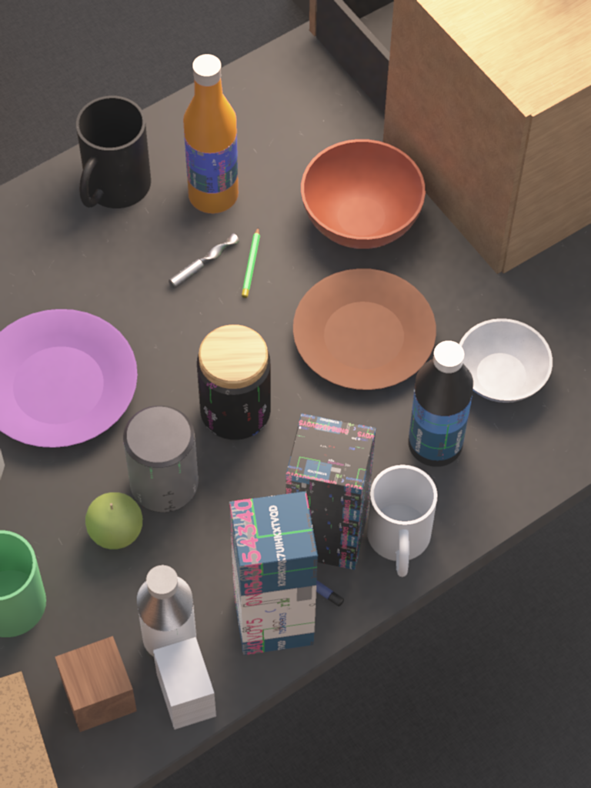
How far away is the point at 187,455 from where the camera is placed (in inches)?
74.24

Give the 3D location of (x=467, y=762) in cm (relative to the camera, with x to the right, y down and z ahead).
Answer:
(25.6, 54.8, 272.0)

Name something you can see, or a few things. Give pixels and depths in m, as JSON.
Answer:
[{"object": "box", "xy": [274, 572], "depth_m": 1.723}, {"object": "jar", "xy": [234, 382], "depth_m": 1.909}]

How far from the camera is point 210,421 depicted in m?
1.993

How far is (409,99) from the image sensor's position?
210.0 cm

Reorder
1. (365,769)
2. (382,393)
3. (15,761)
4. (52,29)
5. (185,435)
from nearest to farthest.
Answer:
(15,761)
(185,435)
(382,393)
(365,769)
(52,29)

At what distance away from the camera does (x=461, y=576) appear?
6.396 feet

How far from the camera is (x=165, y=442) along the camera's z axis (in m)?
1.887

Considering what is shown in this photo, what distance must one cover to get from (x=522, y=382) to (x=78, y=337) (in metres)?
0.504

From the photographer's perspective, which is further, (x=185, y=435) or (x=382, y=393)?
(x=382, y=393)

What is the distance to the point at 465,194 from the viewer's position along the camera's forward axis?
6.872 ft

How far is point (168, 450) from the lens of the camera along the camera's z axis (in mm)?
1882

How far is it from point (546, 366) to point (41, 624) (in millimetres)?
621

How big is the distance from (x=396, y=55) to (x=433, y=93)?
7.0 centimetres

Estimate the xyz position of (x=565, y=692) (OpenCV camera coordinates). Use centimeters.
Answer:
(41.1, 45.4, 277.6)

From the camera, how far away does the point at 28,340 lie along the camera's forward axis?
2065mm

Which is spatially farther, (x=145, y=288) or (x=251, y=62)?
(x=251, y=62)

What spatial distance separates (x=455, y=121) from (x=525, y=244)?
0.177 meters
